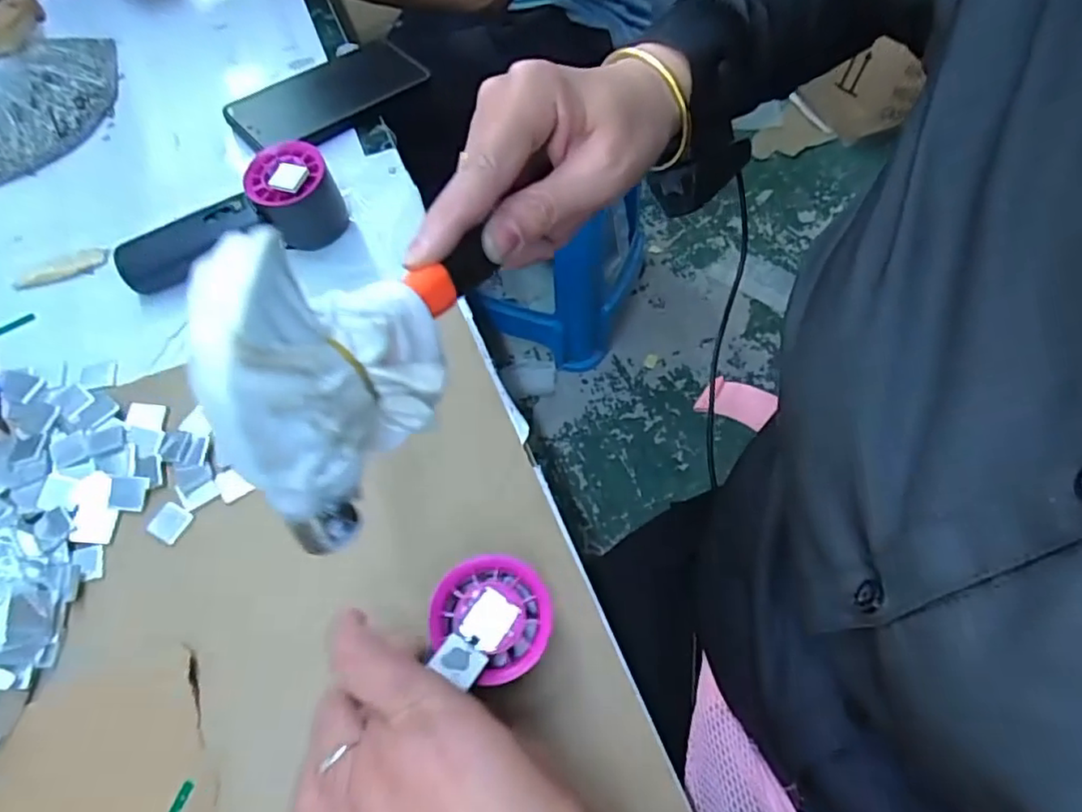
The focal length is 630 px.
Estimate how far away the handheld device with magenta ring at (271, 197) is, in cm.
45.4
